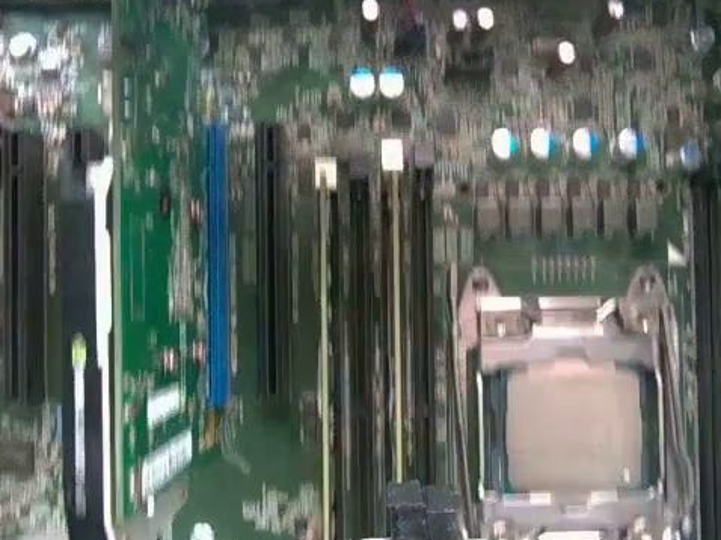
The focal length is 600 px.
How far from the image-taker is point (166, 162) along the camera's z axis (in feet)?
0.51

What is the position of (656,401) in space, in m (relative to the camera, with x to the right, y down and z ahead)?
(0.097, 0.043, 0.190)

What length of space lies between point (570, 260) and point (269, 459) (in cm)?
12.0

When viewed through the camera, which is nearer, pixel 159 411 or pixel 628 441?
pixel 159 411

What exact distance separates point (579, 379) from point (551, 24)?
0.12 m

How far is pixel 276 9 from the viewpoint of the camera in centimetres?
20.4

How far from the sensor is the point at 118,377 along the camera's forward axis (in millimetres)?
129

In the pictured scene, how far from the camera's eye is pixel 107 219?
131 millimetres

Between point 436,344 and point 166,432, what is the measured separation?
87 millimetres

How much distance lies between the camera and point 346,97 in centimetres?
20.1

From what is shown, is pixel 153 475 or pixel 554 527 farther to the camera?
pixel 554 527

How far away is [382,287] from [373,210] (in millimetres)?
25

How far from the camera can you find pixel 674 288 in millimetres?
195

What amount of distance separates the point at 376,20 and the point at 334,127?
3.8cm

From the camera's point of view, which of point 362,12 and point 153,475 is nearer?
point 153,475

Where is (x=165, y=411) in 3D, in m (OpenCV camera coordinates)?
(-0.049, 0.035, 0.151)

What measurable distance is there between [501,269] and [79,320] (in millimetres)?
127

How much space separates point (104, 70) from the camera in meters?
0.20

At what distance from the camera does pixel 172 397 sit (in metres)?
0.16

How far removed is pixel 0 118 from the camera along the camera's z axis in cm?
19.7

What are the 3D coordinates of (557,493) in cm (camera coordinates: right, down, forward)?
(6.3, 7.2, 18.7)
